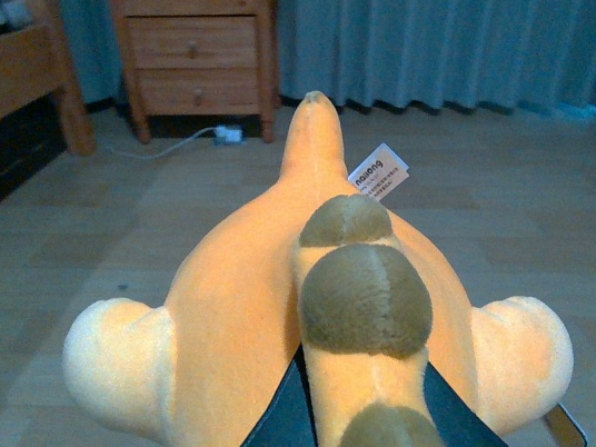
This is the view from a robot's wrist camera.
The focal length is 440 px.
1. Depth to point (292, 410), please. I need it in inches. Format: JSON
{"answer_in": 2.7}
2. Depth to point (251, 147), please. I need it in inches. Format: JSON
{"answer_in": 57.2}
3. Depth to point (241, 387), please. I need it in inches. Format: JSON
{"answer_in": 4.5}
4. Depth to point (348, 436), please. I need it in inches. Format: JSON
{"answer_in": 2.4}
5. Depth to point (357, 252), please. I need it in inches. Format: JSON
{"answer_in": 2.8}
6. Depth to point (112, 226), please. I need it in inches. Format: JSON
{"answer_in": 43.8}
